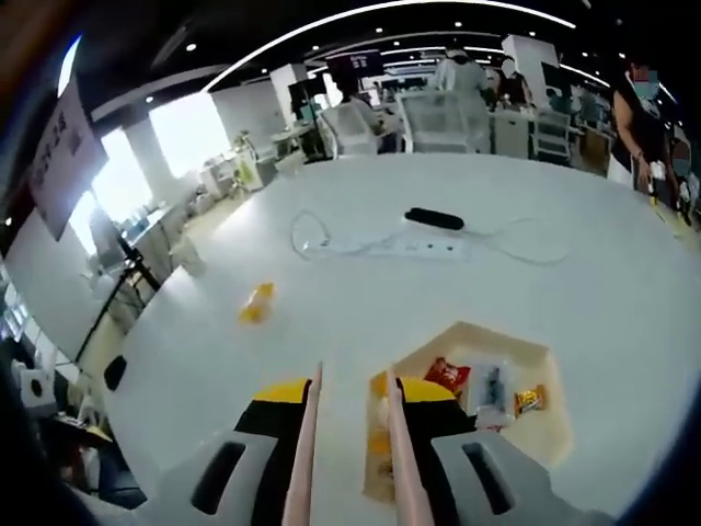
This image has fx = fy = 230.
Relative to the spot at (359, 320), how far back does the spot at (358, 225) sit? Tell me briefly. Around 0.174 m, I think.
Relative to the spot at (473, 212), how far back does the spot at (458, 144) sit? Tell me briefly. Around 0.799 m, I think.
Relative to the spot at (429, 396), how far back does the spot at (225, 140) sit? Tell me briefly. Around 3.892 m, I think.
Let me know the depth of the spot at (261, 416). Tell me briefly. Around 0.062 m.
What distance separates the spot at (473, 212) from the spot at (225, 140)? Tell me briefly. approx 5.461 m
Based on this photo, what's the distance between the spot at (261, 416) and the spot at (458, 144)? Tell me briefly. 1.612 m or so.
